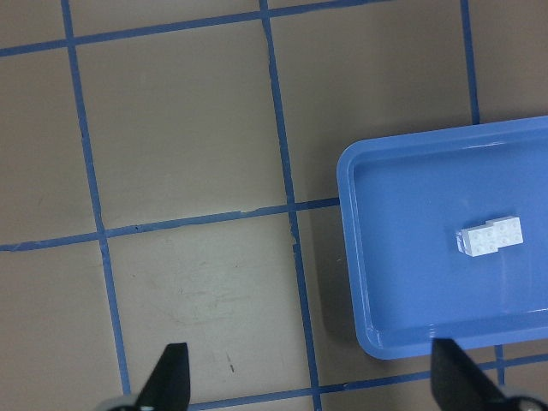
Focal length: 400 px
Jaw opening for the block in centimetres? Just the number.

3.8

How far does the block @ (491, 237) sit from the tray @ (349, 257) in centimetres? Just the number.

17.2

